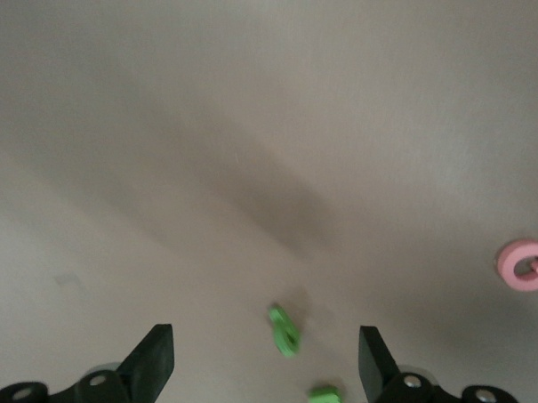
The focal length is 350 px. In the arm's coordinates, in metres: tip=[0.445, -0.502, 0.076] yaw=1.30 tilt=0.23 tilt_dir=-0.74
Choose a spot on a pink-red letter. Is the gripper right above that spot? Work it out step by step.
Pink-red letter: pixel (529, 265)
Going straight down, the gripper lands at: (284, 272)
Gap right in the picture ≈ 0.160 m
Gap up in the picture ≈ 0.010 m
Picture right, in the arm's axes = (cos(yaw), sin(yaw)) = (cos(1.30), sin(1.30)) = (0.267, 0.964)
Picture up, in the arm's axes = (-sin(yaw), cos(yaw)) = (-0.964, 0.267)
Move = gap right × picture right + gap up × picture up = 0.160 × (0.267, 0.964) + 0.010 × (-0.964, 0.267) = (0.033, 0.157) m
Target = tip + move = (0.445, -0.502) + (0.033, 0.157) = (0.478, -0.345) m
Length of the move = √(0.033² + 0.157²) = 0.160 m
Lined up (within 0.02 m)? 0.160 ≥ 0.02, so no
